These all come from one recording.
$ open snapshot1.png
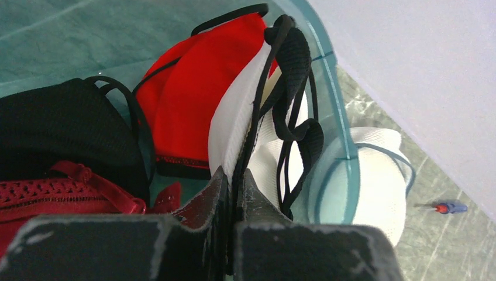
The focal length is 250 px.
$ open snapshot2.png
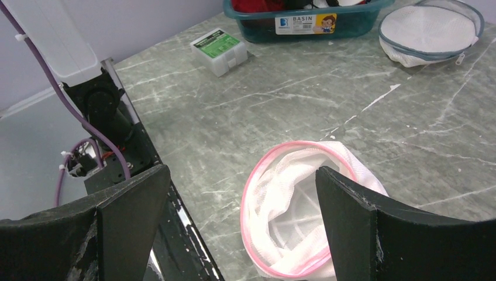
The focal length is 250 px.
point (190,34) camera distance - 675 mm
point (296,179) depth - 334 mm
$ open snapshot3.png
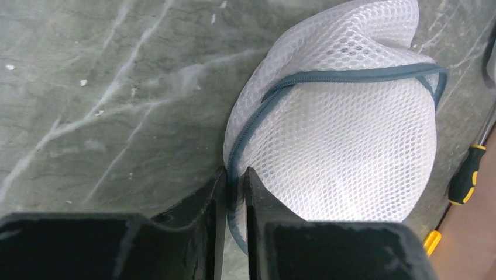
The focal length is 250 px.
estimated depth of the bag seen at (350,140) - 159 mm
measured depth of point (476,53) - 307 mm
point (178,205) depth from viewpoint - 88 mm
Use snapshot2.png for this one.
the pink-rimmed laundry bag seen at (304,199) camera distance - 359 mm
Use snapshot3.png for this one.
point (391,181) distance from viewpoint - 173 mm
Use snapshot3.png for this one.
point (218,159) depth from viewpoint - 157 mm
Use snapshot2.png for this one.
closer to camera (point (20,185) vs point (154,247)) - point (154,247)
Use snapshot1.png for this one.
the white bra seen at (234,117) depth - 131 mm
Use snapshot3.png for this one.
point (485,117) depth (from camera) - 407 mm
